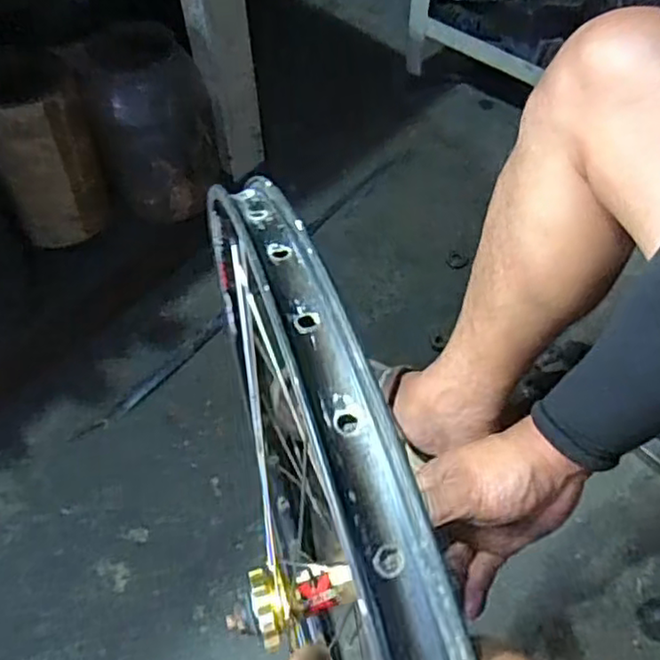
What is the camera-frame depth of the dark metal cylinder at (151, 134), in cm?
85.7
